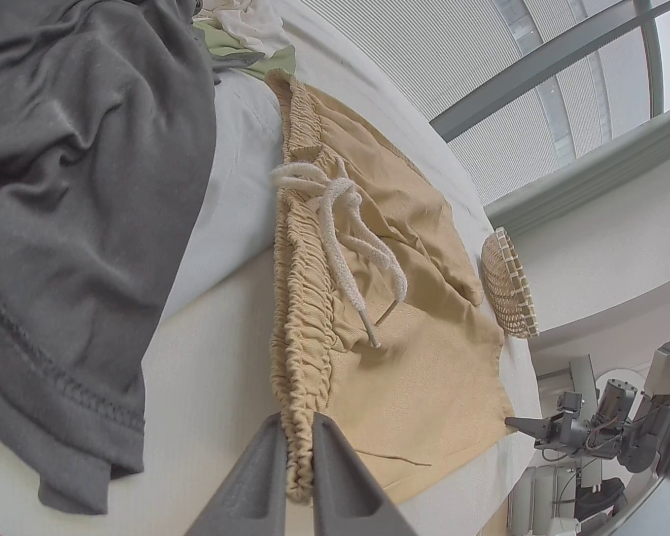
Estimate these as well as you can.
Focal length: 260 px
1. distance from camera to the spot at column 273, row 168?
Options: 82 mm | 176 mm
176 mm
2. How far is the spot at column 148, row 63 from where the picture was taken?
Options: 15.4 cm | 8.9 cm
8.9 cm
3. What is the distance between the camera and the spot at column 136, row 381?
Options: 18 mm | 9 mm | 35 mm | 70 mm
70 mm
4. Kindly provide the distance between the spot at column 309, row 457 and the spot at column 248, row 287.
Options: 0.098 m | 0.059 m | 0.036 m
0.098 m
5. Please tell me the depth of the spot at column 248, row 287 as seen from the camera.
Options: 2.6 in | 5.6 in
5.6 in
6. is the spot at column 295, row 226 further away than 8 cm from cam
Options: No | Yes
Yes
